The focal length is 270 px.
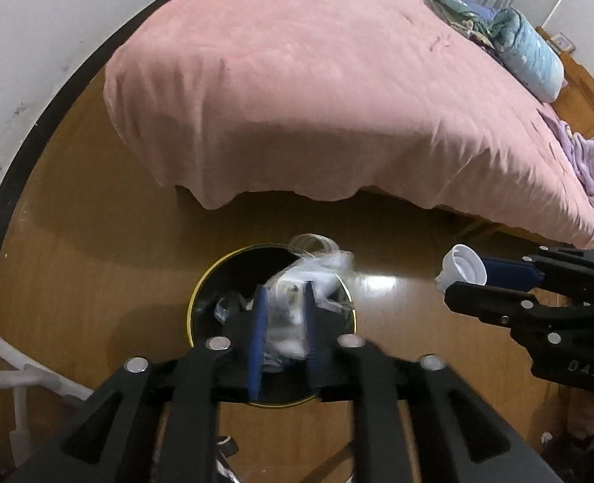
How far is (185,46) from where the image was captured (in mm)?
284

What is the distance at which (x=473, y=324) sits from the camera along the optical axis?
0.750 metres

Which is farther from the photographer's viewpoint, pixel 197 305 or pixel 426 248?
pixel 426 248

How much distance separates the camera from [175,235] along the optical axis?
0.611 metres

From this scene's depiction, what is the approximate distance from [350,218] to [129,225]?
0.608 metres

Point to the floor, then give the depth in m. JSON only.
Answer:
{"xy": [106, 239], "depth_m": 0.554}

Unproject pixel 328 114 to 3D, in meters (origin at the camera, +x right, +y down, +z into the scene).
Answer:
(0.043, -0.167, 0.325)

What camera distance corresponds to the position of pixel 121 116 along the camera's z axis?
326 mm

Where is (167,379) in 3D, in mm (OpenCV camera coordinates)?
(-39, 43, 67)

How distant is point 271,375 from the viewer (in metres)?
0.493

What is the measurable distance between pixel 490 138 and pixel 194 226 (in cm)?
69.7

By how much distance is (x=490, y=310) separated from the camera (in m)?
0.108

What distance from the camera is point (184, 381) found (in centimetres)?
6.1

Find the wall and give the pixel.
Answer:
(19, 52)

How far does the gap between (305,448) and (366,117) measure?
2.310 ft

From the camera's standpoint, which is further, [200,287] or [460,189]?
[460,189]

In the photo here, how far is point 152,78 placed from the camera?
0.285 meters

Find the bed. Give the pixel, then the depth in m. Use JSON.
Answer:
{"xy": [324, 95], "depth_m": 0.320}

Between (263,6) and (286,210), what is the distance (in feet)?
1.699

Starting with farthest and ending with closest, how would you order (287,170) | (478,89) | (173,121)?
1. (478,89)
2. (287,170)
3. (173,121)

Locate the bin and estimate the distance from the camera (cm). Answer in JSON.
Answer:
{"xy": [198, 291], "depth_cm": 35.1}
